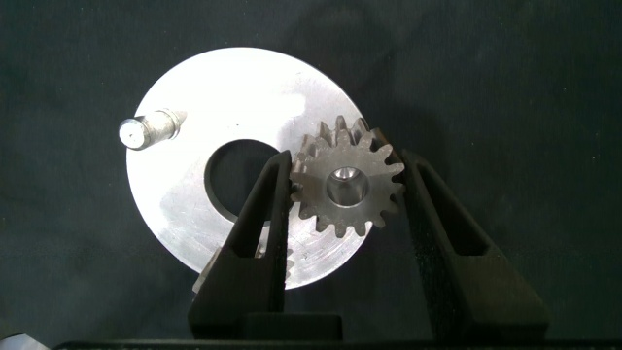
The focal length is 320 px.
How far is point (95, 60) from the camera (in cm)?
16.1
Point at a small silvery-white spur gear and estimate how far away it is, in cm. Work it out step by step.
Pixel: (340, 163)
Edge pixels: (303, 140), (382, 216)
Size in pixels = √((382 − 303)² + (216 − 140)²) = 110 px
Physical size ≈ 3.9 cm
Distance = focal length × physical size ÷ size in pixels = 320 × 3.9 ÷ 110 = 11.3 cm
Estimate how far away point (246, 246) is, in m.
0.08
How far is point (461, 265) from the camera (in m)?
0.07
